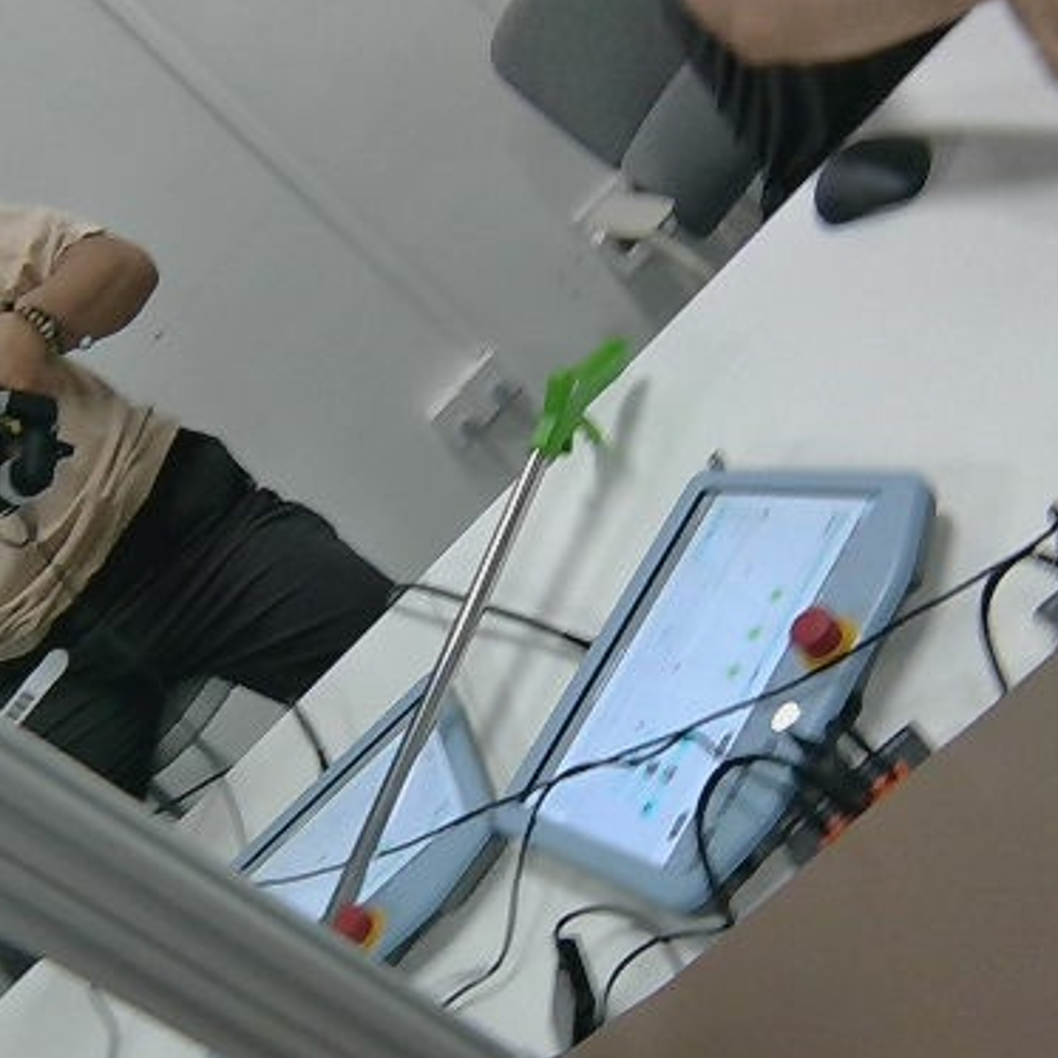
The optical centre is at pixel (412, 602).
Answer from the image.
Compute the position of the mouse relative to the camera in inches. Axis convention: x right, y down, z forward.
[14.3, -13.3, 40.7]
